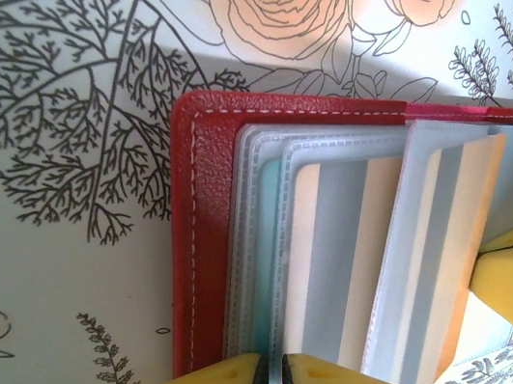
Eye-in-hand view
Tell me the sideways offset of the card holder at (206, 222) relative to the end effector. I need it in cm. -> 1.4 cm left
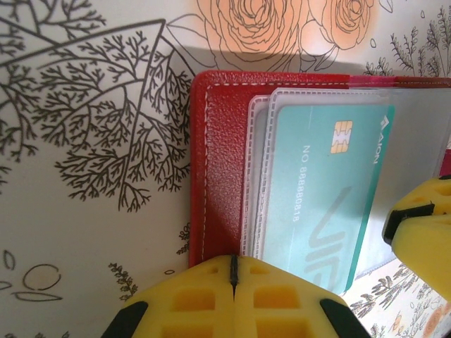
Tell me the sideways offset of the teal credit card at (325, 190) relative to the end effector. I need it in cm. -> 3.3 cm right
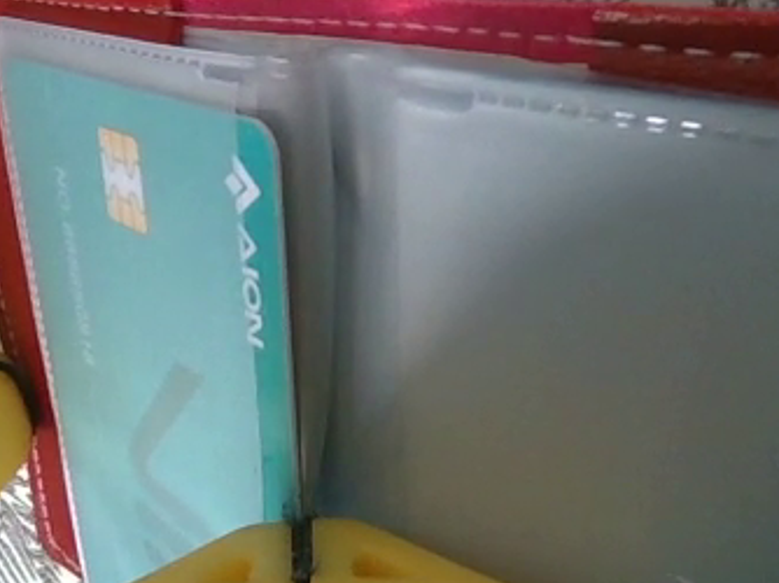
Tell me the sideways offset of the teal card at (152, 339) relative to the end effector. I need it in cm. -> 1.7 cm left
